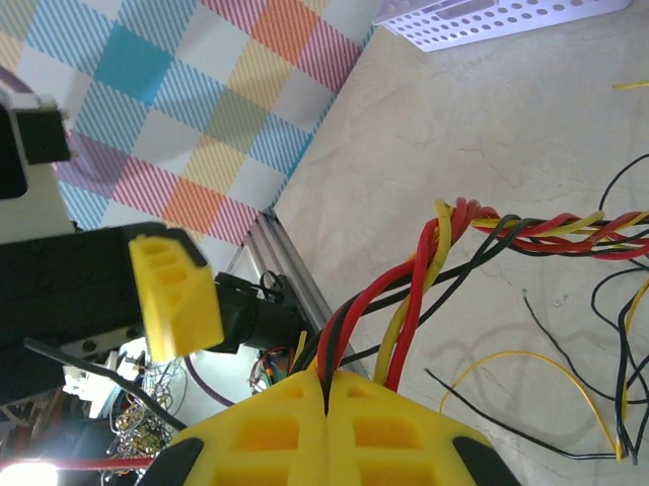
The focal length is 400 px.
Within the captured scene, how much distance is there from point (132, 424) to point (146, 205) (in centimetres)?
42.4

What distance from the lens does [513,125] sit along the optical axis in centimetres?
34.8

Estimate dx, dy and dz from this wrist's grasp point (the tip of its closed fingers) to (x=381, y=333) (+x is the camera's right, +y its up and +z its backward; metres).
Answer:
(0.060, -0.053, -0.299)

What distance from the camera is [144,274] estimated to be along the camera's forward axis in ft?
0.509

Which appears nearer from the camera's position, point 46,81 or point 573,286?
point 573,286

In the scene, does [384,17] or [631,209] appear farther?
[384,17]

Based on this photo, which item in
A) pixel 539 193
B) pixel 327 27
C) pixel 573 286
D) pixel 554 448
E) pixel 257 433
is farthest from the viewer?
pixel 327 27

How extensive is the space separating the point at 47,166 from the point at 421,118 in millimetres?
392

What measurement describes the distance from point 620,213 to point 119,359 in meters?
1.370

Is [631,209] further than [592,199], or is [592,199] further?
[592,199]

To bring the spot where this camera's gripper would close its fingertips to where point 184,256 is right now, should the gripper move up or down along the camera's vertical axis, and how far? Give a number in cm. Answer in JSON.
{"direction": "up", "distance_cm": 3.0}

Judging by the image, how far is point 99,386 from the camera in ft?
4.060

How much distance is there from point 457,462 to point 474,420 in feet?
0.865

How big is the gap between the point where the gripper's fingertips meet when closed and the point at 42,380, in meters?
0.151

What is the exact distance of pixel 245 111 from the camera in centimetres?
68.5

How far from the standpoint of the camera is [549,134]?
31.5 centimetres

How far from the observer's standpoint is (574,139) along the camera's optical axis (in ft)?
0.974

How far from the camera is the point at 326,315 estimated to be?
0.482 meters

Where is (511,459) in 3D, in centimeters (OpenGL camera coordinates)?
(12.4, -14.0, -25.6)

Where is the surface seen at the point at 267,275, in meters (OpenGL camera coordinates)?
(-0.084, -0.050, -0.639)

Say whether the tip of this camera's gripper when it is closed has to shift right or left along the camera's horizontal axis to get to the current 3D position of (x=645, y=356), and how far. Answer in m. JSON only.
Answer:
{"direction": "right", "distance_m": 0.179}

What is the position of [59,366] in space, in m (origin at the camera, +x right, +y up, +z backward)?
(-0.118, -0.055, -0.179)

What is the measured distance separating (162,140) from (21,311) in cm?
54.8

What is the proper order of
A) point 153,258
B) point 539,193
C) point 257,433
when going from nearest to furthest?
point 257,433, point 153,258, point 539,193

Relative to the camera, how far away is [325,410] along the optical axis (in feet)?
0.239

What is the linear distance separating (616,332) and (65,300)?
29.7cm

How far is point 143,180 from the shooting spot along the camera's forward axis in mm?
678
